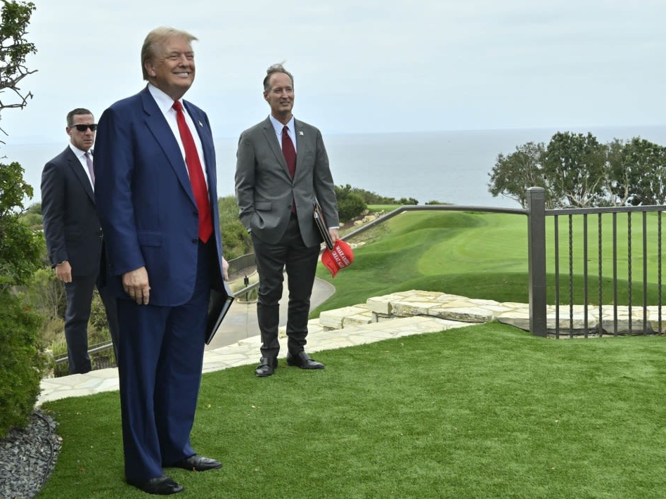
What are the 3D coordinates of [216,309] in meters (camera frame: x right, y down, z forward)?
(-0.47, 0.24, 3.22)

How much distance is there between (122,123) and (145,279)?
581 mm

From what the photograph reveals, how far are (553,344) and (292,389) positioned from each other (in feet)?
6.90

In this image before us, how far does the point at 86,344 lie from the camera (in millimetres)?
5447

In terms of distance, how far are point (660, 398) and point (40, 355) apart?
10.5ft

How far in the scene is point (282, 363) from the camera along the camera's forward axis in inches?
207

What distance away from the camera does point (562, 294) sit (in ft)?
26.9

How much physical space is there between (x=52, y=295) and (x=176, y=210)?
857cm

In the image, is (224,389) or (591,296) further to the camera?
(591,296)

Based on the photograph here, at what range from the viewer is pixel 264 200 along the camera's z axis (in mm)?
4768

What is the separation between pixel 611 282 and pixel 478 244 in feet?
9.82

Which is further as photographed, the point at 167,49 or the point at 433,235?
the point at 433,235

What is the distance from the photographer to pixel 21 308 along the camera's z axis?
11.6 ft

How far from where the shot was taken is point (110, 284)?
2939 millimetres

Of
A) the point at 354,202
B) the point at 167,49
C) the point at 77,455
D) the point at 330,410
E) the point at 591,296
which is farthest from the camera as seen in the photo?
the point at 354,202

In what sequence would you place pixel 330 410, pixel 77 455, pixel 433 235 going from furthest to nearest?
pixel 433 235, pixel 330 410, pixel 77 455

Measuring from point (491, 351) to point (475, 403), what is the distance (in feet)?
4.21

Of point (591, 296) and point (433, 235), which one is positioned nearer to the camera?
point (591, 296)

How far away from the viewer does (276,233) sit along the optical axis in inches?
187

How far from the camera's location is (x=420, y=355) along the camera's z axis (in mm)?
5387

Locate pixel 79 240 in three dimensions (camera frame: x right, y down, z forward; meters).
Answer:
(-1.65, -0.06, 5.14)

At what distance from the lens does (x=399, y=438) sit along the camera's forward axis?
3.71 meters

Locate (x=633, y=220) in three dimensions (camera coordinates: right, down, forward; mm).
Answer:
(5834, -567, 15506)
